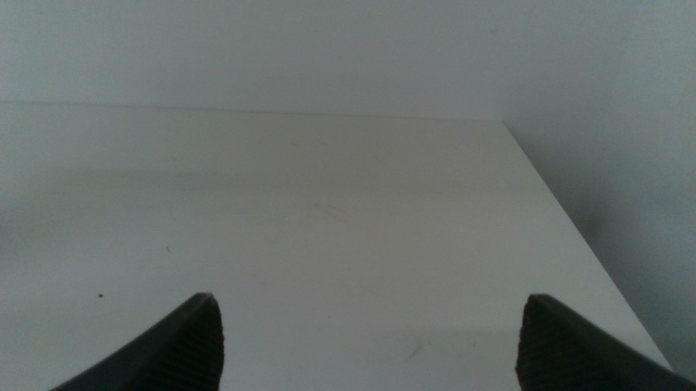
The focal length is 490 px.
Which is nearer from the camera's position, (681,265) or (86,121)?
(681,265)

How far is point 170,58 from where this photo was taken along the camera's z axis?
60.2 centimetres

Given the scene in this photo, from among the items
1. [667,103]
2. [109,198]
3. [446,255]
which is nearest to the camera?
[446,255]

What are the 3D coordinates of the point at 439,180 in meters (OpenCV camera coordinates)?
(0.101, -0.018, 0.501)

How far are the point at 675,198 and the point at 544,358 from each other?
510mm

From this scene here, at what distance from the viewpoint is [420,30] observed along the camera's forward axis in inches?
23.33

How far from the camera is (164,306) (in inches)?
13.04

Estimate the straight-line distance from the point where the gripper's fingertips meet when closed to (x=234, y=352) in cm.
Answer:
20.2

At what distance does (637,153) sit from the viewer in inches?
22.73

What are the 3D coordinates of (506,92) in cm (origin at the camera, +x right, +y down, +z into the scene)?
(21.2, -13.5, 63.1)

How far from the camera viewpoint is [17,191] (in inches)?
18.18

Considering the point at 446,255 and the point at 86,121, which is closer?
the point at 446,255

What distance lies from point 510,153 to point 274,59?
304 mm

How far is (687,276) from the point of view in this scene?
490 millimetres

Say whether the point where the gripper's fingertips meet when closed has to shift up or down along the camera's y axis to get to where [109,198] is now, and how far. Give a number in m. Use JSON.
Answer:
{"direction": "up", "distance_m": 0.032}

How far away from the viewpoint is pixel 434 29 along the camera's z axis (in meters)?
0.592

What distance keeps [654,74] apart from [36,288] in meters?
0.634

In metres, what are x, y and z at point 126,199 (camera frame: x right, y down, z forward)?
(-0.197, 0.001, 0.454)

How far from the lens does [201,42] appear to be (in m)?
0.594

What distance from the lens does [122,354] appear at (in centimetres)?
8.6

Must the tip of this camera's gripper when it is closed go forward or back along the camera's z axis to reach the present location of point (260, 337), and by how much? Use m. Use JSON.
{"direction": "forward", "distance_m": 0.190}

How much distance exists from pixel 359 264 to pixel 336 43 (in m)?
0.327

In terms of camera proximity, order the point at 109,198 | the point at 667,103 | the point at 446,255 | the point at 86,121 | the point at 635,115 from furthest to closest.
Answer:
the point at 86,121, the point at 635,115, the point at 667,103, the point at 109,198, the point at 446,255

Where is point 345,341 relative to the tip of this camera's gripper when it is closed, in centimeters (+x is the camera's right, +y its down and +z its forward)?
(-0.5, 5.8, 18.8)

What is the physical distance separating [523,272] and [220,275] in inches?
8.94

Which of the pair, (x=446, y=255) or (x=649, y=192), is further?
(x=649, y=192)

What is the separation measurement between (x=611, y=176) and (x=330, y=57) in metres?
0.387
